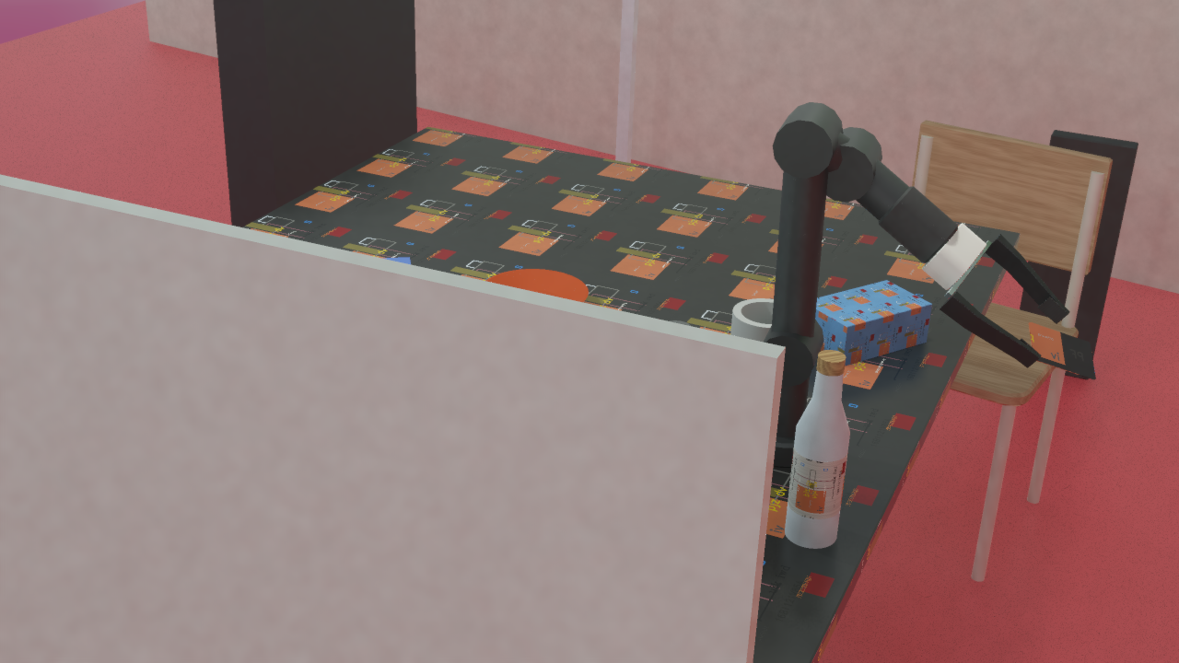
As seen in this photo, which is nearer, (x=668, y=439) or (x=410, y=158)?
(x=668, y=439)

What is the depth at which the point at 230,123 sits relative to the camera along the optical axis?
330.7cm

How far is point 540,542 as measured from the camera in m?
1.158

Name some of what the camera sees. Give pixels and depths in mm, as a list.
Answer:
- bottle (819, 459): 1586 mm
- box (872, 320): 2042 mm

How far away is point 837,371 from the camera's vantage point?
155.5 cm

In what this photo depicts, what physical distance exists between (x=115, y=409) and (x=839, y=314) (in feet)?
3.577

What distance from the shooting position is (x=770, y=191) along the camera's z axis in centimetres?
268.1

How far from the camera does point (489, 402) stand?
1.123 metres

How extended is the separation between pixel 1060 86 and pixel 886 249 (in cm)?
234.5

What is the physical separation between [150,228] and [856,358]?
1.142 metres

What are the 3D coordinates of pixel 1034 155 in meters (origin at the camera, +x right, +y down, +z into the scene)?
(0.960, -0.380, 3.101)

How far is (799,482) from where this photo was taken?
161.2 cm

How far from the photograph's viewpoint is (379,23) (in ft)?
11.774

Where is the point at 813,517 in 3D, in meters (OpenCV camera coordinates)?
(0.252, 0.209, 1.619)

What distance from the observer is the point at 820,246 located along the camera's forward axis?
1.693 m

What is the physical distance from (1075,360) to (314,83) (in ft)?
7.202

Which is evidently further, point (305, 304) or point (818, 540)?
point (818, 540)

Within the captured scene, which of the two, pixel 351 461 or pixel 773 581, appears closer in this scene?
pixel 351 461
